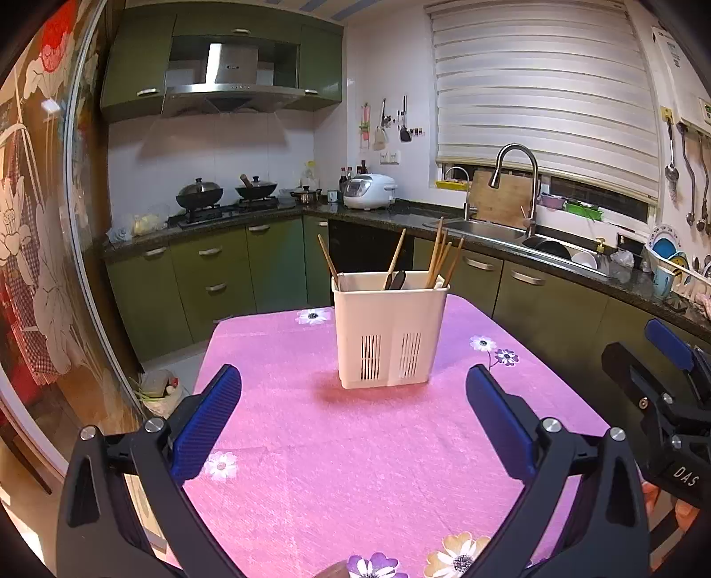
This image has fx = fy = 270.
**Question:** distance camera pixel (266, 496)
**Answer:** ~0.22 m

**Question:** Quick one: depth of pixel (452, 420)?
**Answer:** ~0.32 m

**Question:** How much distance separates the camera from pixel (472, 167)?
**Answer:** ~1.42 m

